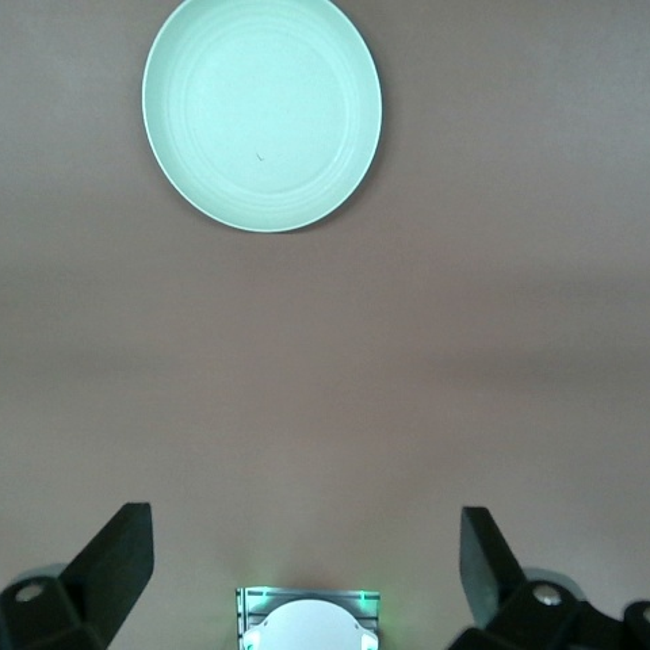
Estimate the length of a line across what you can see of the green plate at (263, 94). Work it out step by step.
Actual span ≈ 22.6 cm
Opposite edges: (144, 115), (381, 115)
Span in the image = 381 - 144 = 237 px
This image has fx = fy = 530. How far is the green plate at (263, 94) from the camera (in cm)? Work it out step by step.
Depth = focal length * actual span / span in the image = 530 * 22.6 / 237 = 50.5 cm
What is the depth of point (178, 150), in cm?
51.6
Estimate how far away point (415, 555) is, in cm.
68.7
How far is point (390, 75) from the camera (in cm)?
50.5
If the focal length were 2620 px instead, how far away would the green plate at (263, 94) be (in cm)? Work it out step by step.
Depth = focal length * actual span / span in the image = 2620 * 22.6 / 237 = 249.8 cm
